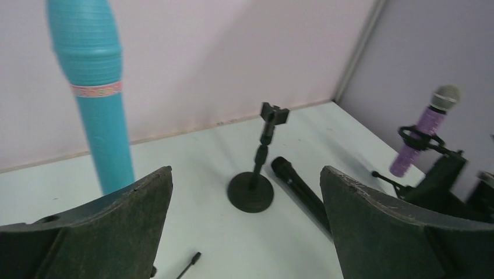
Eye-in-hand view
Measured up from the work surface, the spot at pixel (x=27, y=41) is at 26.2 cm.
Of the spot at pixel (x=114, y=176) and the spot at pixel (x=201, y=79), the spot at pixel (x=201, y=79) is lower.
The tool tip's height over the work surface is 36.5 cm.
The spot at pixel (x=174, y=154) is 0.0 cm above the work surface.
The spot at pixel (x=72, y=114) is 10.3 cm above the work surface.
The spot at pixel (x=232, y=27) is 27.9 cm above the work surface.
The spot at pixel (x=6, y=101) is 15.3 cm above the work surface.
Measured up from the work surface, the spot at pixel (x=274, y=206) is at 0.0 cm.
